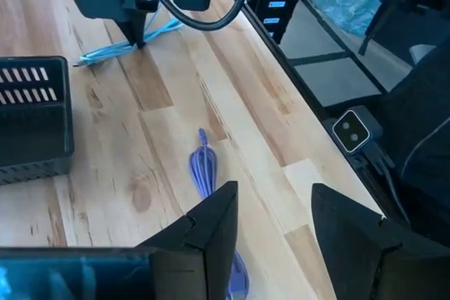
> how far is the black basket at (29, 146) in front of gripper along the direction its pointing
I need it in inches. Digits only.
5.8
> Left or right of the gripper: the black basket?
left
